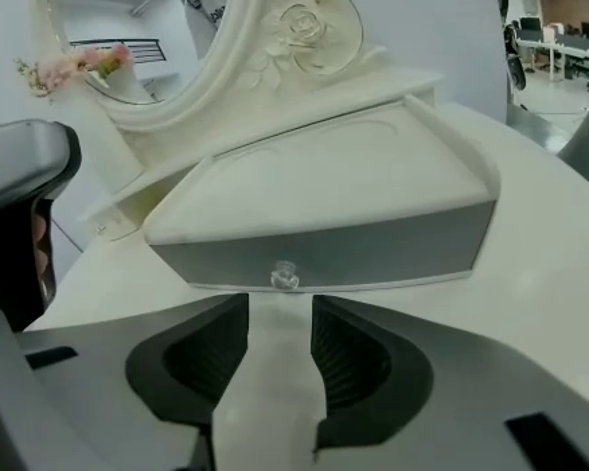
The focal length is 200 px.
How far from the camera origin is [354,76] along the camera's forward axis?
24.1 centimetres

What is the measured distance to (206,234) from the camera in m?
0.130

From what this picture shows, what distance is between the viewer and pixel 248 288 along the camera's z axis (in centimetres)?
17.1

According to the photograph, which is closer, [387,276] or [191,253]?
[387,276]

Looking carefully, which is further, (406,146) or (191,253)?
(191,253)

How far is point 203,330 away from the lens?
0.067 meters

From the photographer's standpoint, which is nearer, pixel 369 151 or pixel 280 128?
pixel 369 151

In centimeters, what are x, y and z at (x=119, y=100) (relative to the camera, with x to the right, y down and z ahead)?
(-36.7, -26.7, 27.3)

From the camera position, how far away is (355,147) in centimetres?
13.7

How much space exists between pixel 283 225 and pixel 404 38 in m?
0.354

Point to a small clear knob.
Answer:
[285, 275]

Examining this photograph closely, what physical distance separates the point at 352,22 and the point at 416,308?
0.341 m

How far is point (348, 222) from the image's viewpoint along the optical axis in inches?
3.87

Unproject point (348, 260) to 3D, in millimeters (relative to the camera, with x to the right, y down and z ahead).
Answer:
(32, 15, 118)

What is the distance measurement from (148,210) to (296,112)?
36.9 centimetres

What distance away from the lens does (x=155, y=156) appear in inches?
13.82

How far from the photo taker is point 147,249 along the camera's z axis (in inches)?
11.76

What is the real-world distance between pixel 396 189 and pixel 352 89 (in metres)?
0.194
